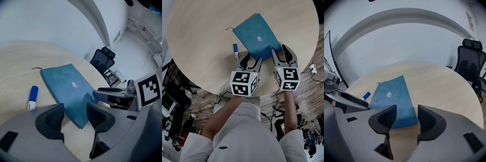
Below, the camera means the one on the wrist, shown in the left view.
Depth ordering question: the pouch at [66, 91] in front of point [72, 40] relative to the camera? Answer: Yes.
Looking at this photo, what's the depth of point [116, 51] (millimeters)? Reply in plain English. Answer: Relative to the camera, point [116, 51] sits at a depth of 1949 mm.
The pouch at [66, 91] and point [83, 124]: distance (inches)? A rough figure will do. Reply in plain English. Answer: The vector from the pouch at [66, 91] to point [83, 124] has a length of 4 in.
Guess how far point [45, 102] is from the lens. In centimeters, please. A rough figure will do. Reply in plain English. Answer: The range from the camera to point [45, 102] is 9 cm.
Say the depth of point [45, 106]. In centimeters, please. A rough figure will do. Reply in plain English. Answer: The distance between the lens and point [45, 106] is 9 cm.
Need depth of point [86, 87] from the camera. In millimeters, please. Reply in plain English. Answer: Point [86, 87] lies at roughly 198 mm from the camera.
